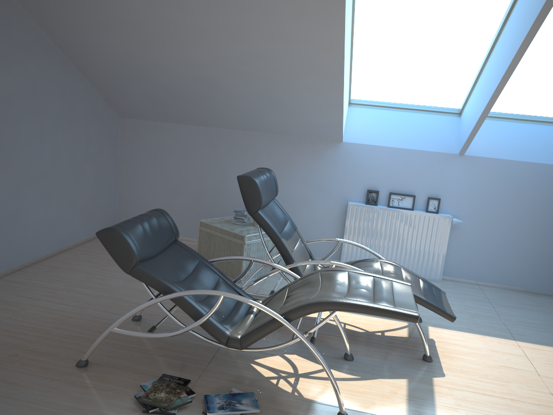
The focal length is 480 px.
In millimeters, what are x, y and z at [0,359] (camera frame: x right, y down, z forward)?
(-1807, 991, 3133)

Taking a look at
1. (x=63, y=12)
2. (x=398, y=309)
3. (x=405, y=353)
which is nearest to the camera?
(x=398, y=309)

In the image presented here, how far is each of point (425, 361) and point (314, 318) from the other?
103cm

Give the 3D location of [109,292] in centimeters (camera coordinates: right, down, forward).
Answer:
(-152, 78, 438)

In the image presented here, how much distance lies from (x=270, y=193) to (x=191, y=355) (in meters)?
1.53

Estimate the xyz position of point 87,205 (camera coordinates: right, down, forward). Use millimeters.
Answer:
(-2267, -23, 5736)

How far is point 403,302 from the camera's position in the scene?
9.74 ft

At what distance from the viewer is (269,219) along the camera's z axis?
154 inches

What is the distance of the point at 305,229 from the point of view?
236 inches

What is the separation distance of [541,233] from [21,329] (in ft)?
17.4

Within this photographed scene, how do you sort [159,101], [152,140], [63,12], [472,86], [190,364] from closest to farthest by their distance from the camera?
[190,364] < [63,12] < [472,86] < [159,101] < [152,140]

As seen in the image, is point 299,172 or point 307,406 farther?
point 299,172

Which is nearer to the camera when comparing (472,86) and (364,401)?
(364,401)

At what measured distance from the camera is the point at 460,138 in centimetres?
550

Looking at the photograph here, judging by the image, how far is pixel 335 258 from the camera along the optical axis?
19.6 feet

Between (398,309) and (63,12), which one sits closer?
(398,309)

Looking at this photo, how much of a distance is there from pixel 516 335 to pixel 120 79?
15.5ft

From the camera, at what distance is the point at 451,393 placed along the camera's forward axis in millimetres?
3264

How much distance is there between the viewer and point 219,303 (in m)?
2.88

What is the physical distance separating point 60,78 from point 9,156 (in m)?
1.05

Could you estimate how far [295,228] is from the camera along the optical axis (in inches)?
174

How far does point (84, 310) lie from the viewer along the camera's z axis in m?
3.96

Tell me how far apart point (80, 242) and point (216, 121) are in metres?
2.18
